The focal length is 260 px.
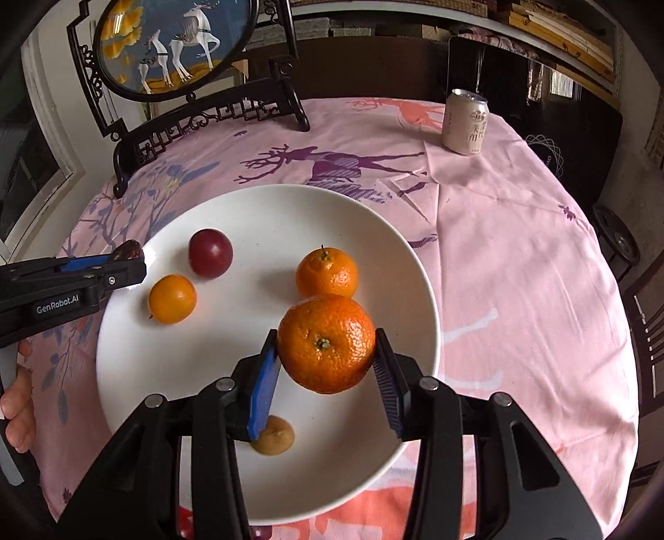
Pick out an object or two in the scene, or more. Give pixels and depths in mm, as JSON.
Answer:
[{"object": "small tan fruit", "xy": [274, 436], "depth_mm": 115}, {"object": "plum", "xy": [210, 253], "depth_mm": 179}, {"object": "large mandarin", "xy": [326, 343], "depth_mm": 98}, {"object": "pink printed cloth", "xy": [518, 291], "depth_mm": 170}, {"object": "drink can", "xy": [465, 123], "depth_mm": 265}, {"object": "plate", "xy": [249, 215], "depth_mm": 222}]

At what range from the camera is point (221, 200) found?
0.720 feet

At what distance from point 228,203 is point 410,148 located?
0.812ft

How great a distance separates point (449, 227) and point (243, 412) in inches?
8.63

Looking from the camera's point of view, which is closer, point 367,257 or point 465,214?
point 367,257

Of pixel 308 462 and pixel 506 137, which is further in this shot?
pixel 506 137

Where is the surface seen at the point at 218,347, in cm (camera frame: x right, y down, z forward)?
(-7.8, 5.5, 16.5)

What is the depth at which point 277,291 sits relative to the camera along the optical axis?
18.8cm

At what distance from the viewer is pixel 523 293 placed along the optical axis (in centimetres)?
16.8

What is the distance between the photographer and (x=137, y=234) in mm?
262

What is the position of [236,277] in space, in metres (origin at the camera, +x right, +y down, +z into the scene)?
(-0.074, 0.005, 0.198)

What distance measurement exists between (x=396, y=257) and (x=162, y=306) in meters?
0.170

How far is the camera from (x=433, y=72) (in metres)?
0.700

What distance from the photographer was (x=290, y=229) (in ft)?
0.709

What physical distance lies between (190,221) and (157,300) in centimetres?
9.0

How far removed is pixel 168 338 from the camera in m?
0.170

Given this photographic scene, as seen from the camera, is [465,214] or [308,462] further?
[465,214]

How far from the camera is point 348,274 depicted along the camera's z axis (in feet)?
0.514
